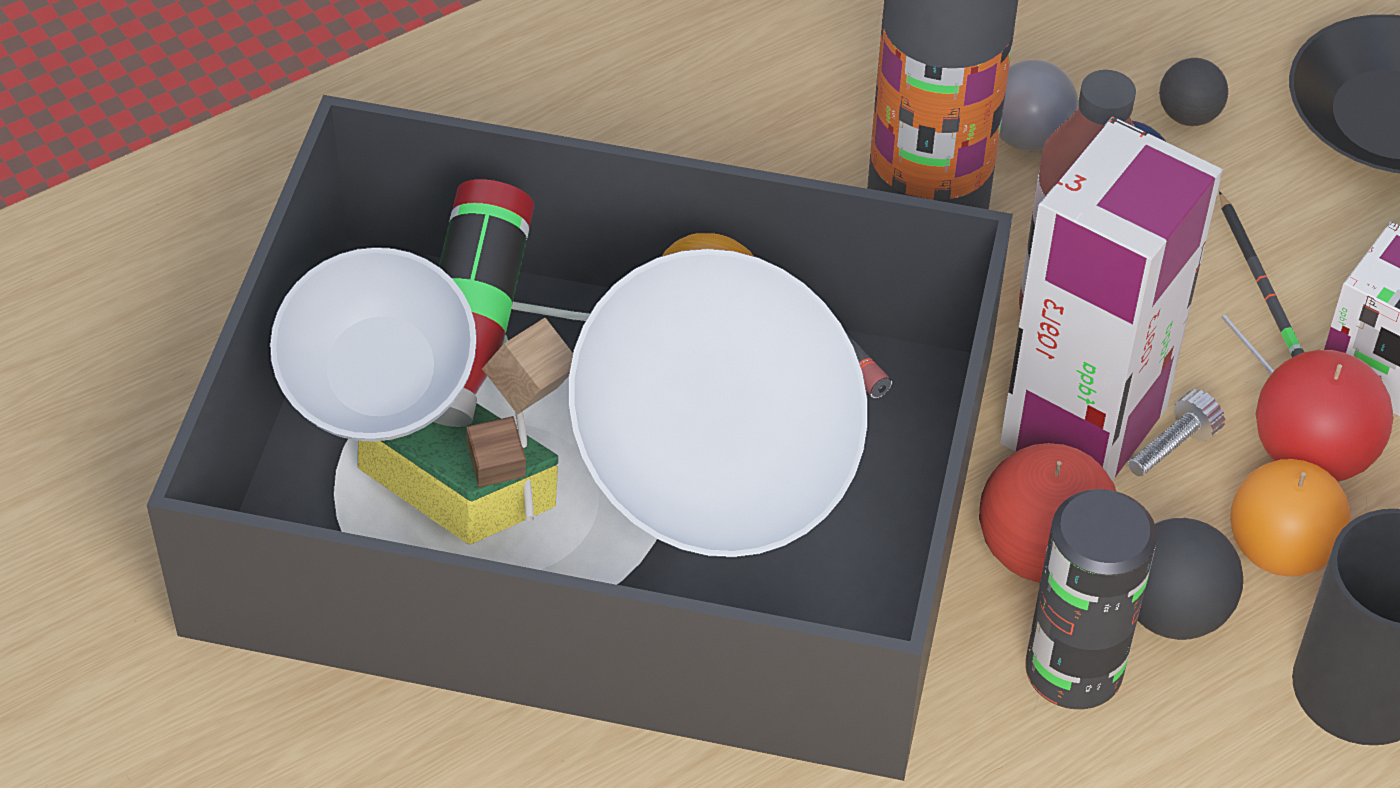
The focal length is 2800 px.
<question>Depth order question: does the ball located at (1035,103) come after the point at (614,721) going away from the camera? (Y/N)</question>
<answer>Y</answer>
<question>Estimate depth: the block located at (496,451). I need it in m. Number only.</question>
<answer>1.47</answer>
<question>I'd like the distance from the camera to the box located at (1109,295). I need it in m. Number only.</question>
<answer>1.46</answer>
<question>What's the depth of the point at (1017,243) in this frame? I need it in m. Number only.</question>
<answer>1.70</answer>
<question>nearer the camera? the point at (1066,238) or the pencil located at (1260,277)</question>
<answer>point at (1066,238)</answer>
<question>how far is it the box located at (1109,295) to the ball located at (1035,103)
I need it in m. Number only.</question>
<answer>0.28</answer>
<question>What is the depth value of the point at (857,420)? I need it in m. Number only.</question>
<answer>1.51</answer>
